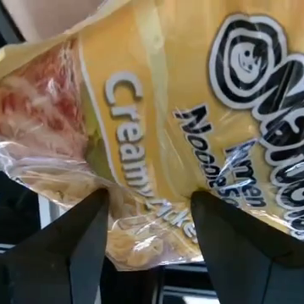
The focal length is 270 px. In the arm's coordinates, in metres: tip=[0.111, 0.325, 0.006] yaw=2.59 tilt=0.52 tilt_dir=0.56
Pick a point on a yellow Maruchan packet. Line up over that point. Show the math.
Yellow Maruchan packet: pixel (192, 136)
Spot straight below the gripper: (154, 200)
Gap right in the picture ≈ 0.009 m
Gap up in the picture ≈ 0.035 m
Picture right, in the arm's axes = (cos(yaw), sin(yaw)) = (cos(2.59), sin(2.59)) = (-0.852, 0.524)
Picture up, in the arm's axes = (-sin(yaw), cos(yaw)) = (-0.524, -0.852)
Move = gap right * picture right + gap up * picture up = 0.009 * (-0.852, 0.524) + 0.035 * (-0.524, -0.852) = (-0.026, -0.025) m
Goal = tip + move = (0.111, 0.325) + (-0.026, -0.025) = (0.085, 0.300) m
Distance to move = sqrt((-0.026)^2 + (-0.025)^2) = 0.036 m
Lined up already (within 0.02 m)? 0.036 >= 0.02, so no
